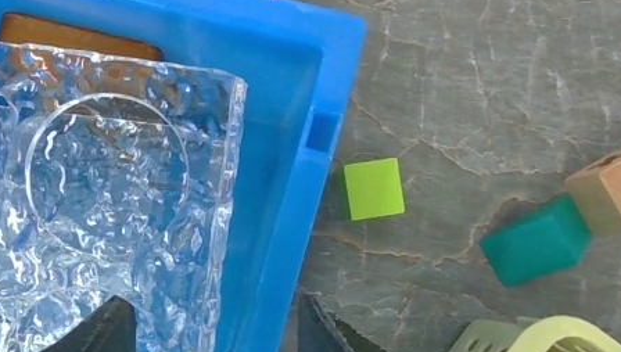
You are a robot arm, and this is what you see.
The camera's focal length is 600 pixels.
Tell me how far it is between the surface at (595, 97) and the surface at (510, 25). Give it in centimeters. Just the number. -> 5.4
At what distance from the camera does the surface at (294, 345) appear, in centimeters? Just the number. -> 28.1
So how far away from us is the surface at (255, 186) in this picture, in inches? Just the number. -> 11.0
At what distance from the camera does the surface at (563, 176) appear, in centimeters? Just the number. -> 31.1
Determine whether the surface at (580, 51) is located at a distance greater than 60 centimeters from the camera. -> no
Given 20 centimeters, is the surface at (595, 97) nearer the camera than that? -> no
